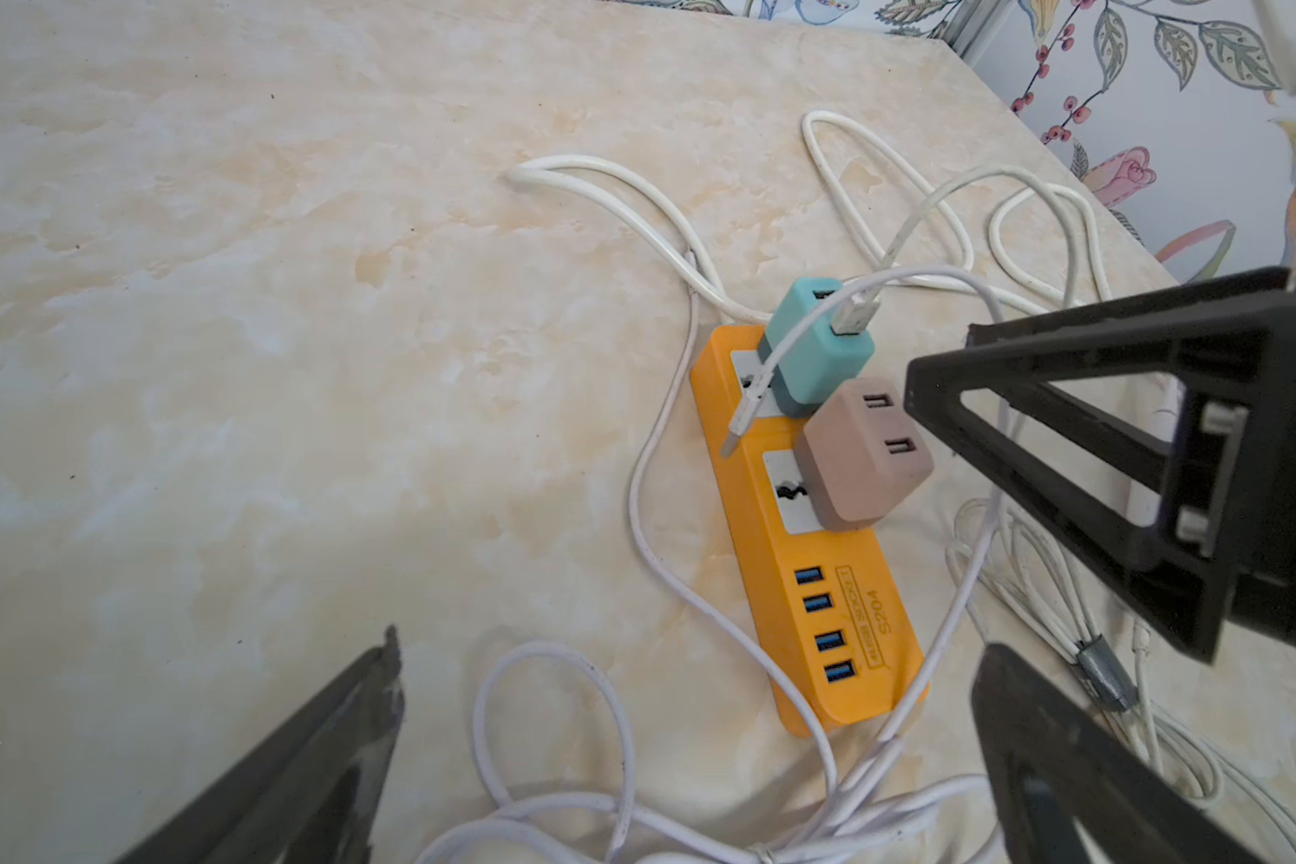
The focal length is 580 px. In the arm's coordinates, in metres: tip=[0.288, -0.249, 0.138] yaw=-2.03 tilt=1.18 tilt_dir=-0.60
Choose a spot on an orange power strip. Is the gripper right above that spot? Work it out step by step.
Orange power strip: at (834, 629)
Spot straight below the gripper: (569, 770)
Gap right in the image ≈ 0.082 m
Gap up in the image ≈ 0.037 m
Image right, in the arm's axes = (cos(yaw), sin(yaw)) = (cos(-2.03), sin(-2.03)) = (-0.443, -0.896)
Image up, in the arm's axes = (-sin(yaw), cos(yaw)) = (0.896, -0.443)
Move = gap right × image right + gap up × image up = 0.082 × (-0.443, -0.896) + 0.037 × (0.896, -0.443) = (-0.003, -0.090) m
Goal = tip + move = (0.288, -0.249) + (-0.003, -0.090) = (0.285, -0.339) m
Length of the move = √((-0.003)² + (-0.090)²) = 0.090 m
Lined up (within 0.02 m)? 0.090 ≥ 0.02, so no
